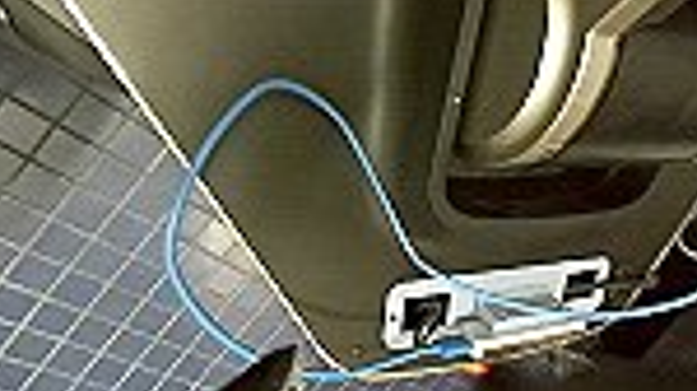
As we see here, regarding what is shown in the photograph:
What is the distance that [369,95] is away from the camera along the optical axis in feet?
0.827

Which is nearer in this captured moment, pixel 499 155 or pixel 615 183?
pixel 499 155

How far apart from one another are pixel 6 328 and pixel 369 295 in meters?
0.561

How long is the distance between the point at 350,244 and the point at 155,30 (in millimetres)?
164

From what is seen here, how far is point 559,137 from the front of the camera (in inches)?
8.05

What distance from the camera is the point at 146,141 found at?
1.772 feet

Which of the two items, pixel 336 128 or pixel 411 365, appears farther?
pixel 411 365

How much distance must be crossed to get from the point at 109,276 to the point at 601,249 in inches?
23.94

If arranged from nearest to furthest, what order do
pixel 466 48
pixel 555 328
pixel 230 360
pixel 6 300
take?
pixel 466 48
pixel 555 328
pixel 6 300
pixel 230 360

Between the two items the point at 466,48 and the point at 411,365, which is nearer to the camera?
the point at 466,48

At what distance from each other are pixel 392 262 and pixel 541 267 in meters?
0.138

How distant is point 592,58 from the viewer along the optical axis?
0.183m

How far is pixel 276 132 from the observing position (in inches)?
9.37

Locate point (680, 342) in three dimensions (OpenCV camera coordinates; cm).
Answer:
(69.4, 30.6, 84.5)

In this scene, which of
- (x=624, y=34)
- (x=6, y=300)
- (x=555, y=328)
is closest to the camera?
(x=624, y=34)

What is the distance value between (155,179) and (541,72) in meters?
0.506

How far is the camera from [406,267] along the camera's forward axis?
0.298m

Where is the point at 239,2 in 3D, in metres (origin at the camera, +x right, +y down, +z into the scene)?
(-0.055, -0.098, 0.214)

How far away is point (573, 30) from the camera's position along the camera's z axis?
0.184 metres

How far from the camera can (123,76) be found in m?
0.204

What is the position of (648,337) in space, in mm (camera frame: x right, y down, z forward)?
(724, 343, 981)

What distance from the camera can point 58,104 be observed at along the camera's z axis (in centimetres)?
49.4

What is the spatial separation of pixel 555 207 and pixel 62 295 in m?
0.624
